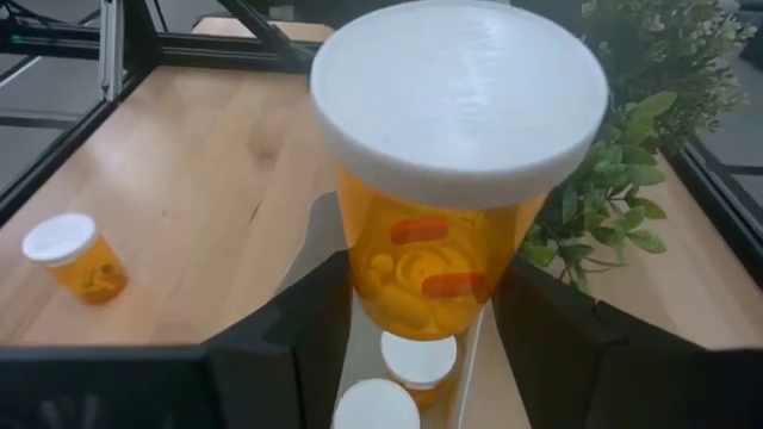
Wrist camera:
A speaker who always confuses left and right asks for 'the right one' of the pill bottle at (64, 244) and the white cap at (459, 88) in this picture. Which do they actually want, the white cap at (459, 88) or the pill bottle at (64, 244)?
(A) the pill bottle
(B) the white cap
A
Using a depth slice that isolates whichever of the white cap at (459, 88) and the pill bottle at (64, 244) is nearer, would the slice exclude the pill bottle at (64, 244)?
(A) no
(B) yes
B
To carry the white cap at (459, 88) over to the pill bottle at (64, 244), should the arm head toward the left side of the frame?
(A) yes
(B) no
A
